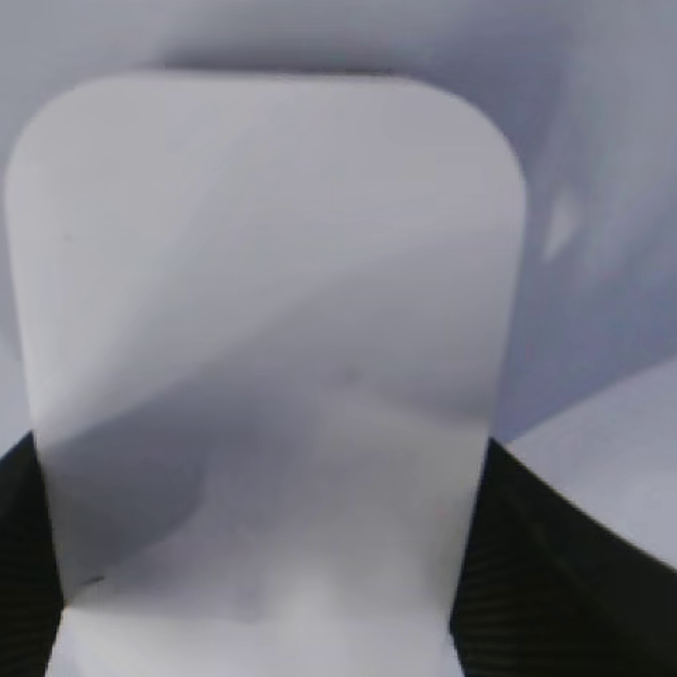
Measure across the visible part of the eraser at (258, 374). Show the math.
Actual span ≈ 6.2 cm
Edge pixels: (26, 374), (498, 374)
Apparent span = 498 - 26 = 472 px
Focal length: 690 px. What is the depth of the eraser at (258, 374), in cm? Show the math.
Depth = focal length · actual span / apparent span = 690 · 6.2 / 472 = 9.1 cm
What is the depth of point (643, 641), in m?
0.063
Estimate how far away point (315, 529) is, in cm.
9.9
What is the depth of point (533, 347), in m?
0.133
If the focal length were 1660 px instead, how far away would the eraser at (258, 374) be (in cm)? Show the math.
Depth = focal length · actual span / apparent span = 1660 · 6.2 / 472 = 21.8 cm
